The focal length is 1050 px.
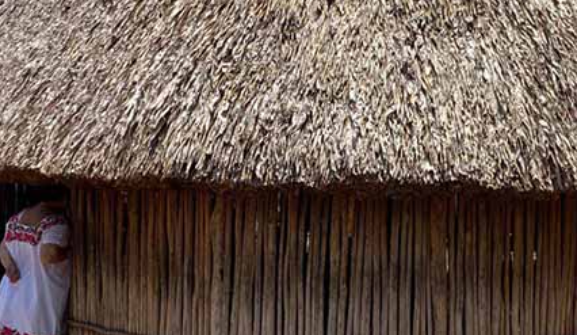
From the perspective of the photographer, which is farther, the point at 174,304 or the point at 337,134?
the point at 174,304

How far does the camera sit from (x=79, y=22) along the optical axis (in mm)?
7065

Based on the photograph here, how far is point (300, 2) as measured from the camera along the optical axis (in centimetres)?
576

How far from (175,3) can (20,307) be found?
228 cm

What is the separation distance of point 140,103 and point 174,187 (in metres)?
0.52

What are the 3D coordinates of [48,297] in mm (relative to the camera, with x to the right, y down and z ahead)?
(-1570, 845, 7034)

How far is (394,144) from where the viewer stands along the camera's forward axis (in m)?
5.19

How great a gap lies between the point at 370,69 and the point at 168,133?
1.13 meters

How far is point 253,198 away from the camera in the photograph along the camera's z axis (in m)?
5.83

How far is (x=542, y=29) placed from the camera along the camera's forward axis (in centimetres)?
577

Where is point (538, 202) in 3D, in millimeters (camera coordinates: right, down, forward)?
(1425, 201, 5926)

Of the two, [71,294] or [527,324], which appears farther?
[71,294]

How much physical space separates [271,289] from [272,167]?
0.86 m

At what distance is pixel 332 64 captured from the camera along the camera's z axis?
547 cm

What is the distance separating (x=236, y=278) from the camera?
5.92 meters

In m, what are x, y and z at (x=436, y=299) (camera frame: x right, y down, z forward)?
(0.81, 0.71, 5.72)

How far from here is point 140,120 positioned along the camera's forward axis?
5793mm

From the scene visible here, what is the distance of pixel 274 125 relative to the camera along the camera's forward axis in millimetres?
5377

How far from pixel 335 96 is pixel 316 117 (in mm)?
149

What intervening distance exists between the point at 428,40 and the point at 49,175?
231 centimetres

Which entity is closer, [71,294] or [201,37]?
[201,37]
